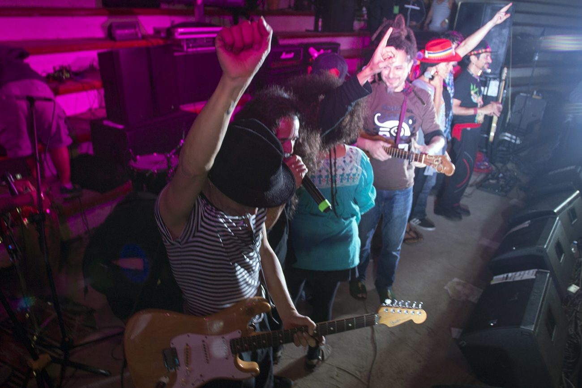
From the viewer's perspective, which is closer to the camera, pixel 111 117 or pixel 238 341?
pixel 238 341

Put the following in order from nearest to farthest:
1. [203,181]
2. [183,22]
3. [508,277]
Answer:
[203,181] < [508,277] < [183,22]

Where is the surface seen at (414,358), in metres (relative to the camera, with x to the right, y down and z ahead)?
(0.79, 1.06, 2.39)

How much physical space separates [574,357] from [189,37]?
3870mm

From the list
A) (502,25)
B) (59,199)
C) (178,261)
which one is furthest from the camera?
(502,25)

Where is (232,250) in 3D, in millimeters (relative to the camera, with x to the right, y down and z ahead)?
(-200, 193, 1272)

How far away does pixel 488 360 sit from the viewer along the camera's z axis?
217 centimetres

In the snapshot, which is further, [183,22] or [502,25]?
[502,25]

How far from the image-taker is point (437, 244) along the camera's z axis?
11.9ft

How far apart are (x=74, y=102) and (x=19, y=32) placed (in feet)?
2.36

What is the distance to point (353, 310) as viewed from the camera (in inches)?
108

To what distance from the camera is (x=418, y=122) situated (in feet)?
8.30

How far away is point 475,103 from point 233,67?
3.54m

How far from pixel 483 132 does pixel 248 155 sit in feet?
18.5

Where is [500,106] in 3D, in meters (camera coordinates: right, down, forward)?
(2.10, -0.88, 3.73)

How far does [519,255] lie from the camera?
9.02ft

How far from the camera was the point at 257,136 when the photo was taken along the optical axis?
45.2 inches

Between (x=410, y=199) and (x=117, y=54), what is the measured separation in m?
2.47

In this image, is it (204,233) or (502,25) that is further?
(502,25)

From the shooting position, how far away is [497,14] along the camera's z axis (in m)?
3.30

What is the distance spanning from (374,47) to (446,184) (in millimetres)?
1779

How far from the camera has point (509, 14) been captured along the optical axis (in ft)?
12.0

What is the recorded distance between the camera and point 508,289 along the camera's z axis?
2406 mm
